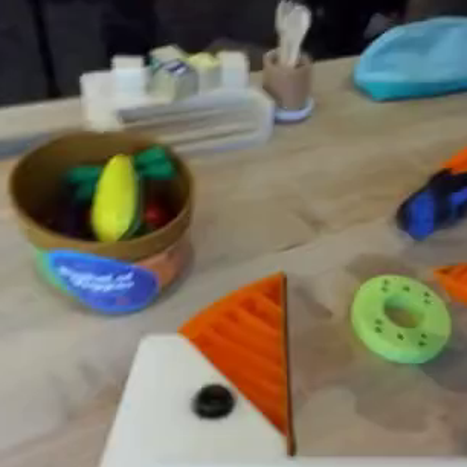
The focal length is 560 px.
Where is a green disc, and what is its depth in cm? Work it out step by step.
Location: (400, 315)
Edge pixels: (356, 297), (445, 341)
Span in pixels = √((445 − 356)² + (341 − 297)²) = 99 px
True span ≈ 8.5 cm
Depth = focal length × true span ÷ span in pixels = 560 × 8.5 ÷ 99 = 48.1 cm
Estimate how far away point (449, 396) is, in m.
0.464
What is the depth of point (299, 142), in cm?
67.5
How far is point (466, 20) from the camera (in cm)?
77.5
